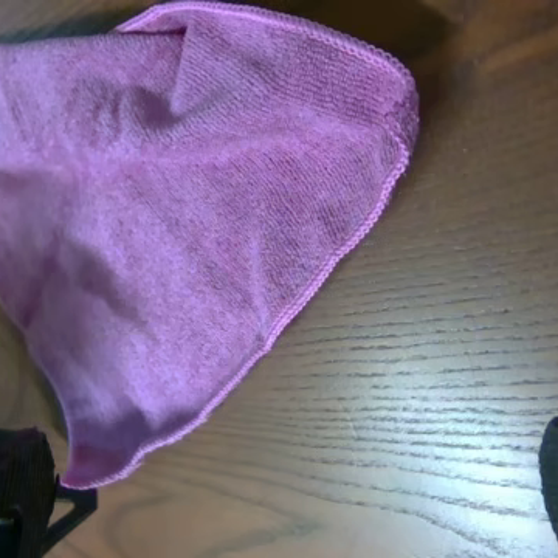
Does the purple terry cloth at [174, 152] appear on the left or right relative to the tool tip? -> left
How far into the scene is the purple terry cloth, counting from the camera in millimetres? -> roughly 223 mm
